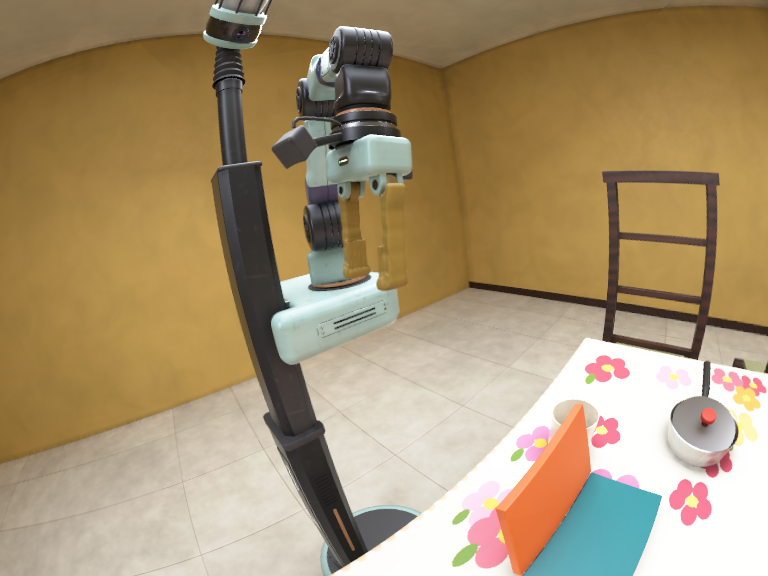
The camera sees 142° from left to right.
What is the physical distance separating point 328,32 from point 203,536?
3811 mm

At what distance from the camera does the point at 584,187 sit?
8.372 feet

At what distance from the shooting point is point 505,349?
2.34 m

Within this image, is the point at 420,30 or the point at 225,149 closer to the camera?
the point at 225,149

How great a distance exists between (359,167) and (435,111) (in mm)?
3832

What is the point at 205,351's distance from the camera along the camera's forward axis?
2.15 meters

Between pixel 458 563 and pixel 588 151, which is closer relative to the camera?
pixel 458 563

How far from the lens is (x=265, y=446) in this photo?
157.9 cm

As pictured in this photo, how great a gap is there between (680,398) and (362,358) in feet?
7.65

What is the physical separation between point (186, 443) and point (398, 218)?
7.075 feet

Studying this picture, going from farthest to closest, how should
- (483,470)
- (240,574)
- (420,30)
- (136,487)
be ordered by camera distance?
(420,30) → (136,487) → (240,574) → (483,470)

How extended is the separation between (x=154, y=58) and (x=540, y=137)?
372.2 centimetres

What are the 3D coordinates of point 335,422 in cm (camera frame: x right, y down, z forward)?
(-30.0, 83.2, 177.5)

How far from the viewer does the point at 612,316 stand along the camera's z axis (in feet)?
3.07

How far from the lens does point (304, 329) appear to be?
1.388 feet

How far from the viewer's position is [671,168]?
177.1 cm

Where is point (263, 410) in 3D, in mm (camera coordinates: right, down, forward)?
(-850, 864, 1951)

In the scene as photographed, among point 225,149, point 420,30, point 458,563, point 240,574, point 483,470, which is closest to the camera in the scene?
point 458,563

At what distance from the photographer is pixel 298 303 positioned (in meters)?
0.46

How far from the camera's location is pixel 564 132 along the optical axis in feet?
8.26

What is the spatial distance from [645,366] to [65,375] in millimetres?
3249

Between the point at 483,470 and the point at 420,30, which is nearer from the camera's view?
the point at 483,470

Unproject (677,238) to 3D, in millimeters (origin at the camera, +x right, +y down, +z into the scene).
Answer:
(975, -164, 688)
